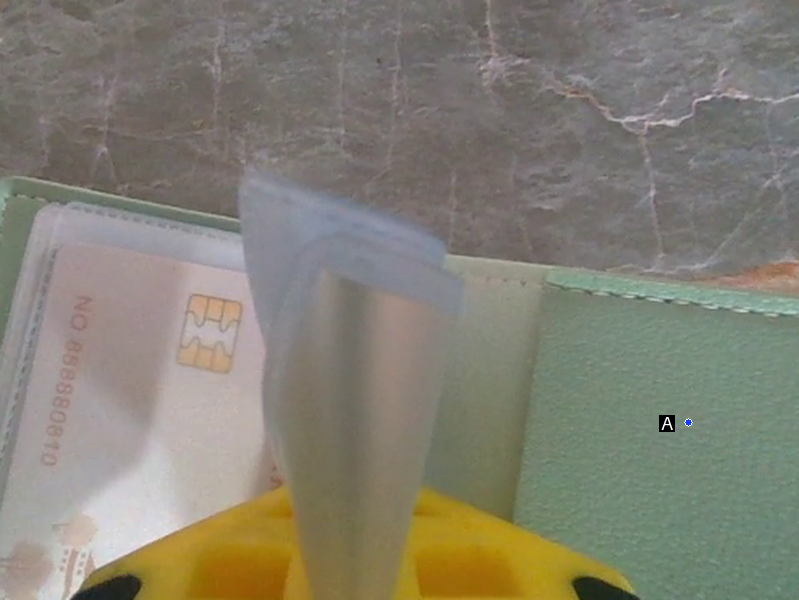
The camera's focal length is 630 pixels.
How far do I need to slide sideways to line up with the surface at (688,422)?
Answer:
right 2.0 in
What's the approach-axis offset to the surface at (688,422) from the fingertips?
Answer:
0.3 in
